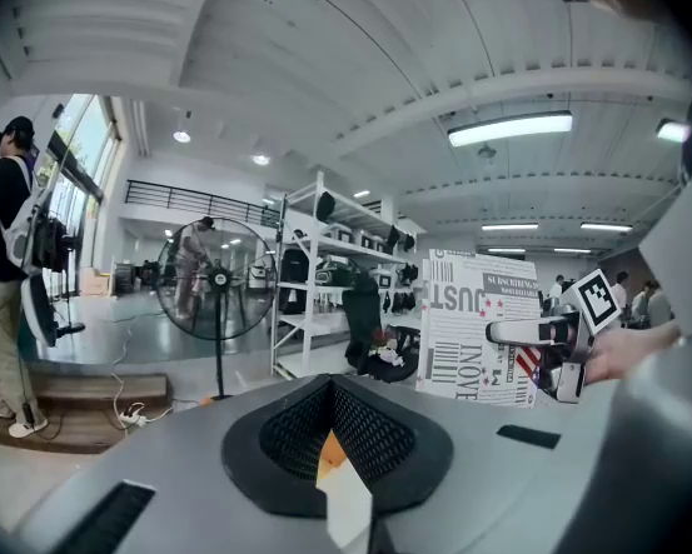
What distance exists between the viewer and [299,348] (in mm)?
2166

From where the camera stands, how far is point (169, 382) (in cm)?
110.6

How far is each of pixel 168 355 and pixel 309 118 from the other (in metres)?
2.87

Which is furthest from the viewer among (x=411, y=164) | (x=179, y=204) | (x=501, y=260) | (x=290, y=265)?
(x=179, y=204)

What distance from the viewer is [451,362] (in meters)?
0.19

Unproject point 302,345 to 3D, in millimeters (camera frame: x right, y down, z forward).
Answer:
(-531, 850, 2199)

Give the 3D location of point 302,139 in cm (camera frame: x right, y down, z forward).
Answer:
(-50.3, -167.9, 196.7)

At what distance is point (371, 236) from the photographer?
2.26 m

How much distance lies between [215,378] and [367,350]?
4.747 ft

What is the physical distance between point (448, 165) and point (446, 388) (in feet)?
10.81

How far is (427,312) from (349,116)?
2409 mm

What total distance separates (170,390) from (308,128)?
3.11 m

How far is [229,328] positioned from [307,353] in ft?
2.19

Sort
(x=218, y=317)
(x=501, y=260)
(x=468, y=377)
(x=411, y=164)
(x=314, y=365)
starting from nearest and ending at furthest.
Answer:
(x=468, y=377) → (x=501, y=260) → (x=218, y=317) → (x=314, y=365) → (x=411, y=164)

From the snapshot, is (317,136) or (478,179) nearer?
(317,136)

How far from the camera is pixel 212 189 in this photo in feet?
18.43

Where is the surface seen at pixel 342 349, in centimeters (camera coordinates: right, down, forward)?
(-4.2, 96.7, 241.5)

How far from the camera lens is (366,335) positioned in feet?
5.58

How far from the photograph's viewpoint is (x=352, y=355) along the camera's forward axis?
157.2 cm

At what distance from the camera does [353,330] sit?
1.62 m

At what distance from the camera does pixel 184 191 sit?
16.331 feet

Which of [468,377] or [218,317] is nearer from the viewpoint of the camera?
[468,377]

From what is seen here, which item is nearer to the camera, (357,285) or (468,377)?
(468,377)
